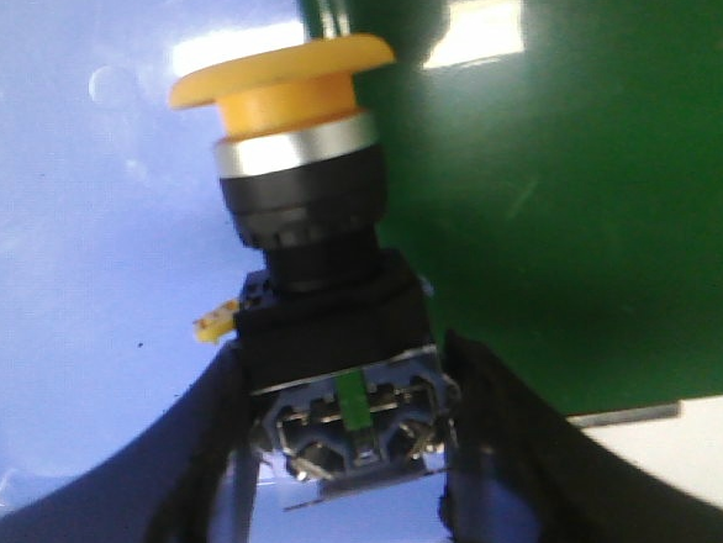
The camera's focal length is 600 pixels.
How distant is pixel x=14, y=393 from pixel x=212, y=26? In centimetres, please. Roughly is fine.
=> roughly 17cm
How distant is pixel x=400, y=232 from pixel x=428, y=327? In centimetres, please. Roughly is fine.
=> roughly 5cm
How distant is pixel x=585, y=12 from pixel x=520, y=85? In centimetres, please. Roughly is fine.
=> roughly 2cm
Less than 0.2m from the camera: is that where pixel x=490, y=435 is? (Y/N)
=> Y
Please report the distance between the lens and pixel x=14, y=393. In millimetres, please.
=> roughly 251mm
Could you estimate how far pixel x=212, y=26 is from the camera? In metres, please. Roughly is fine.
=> roughly 0.20m
